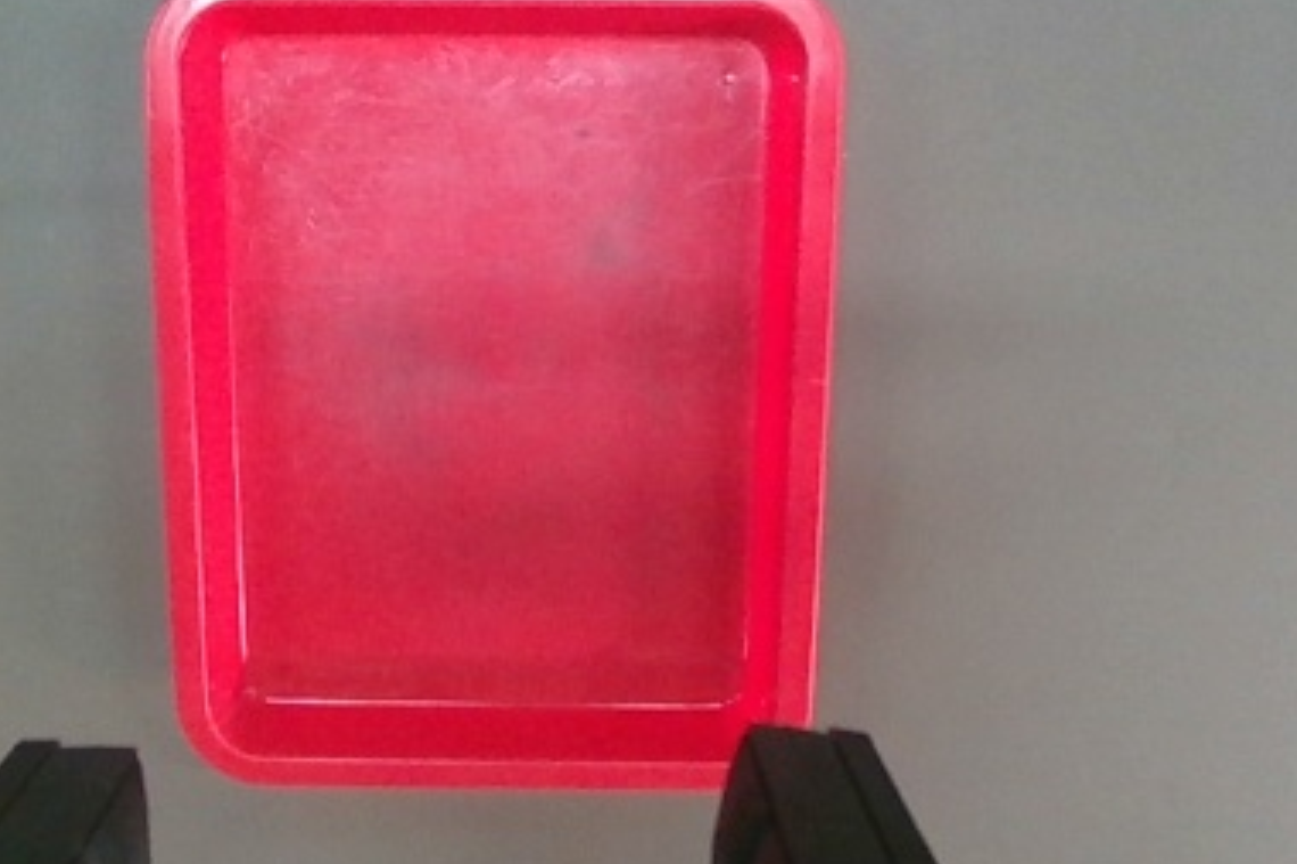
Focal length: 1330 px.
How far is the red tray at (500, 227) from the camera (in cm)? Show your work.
Real span ≈ 26.3 cm
Edges: (162, 379), (824, 379)
Span in the image = 824 − 162 = 662 px
Depth = focal length × real span / span in the image = 1330 × 26.3 / 662 = 52.8 cm
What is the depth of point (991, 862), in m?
0.59
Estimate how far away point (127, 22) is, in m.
0.53
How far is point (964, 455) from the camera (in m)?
0.56
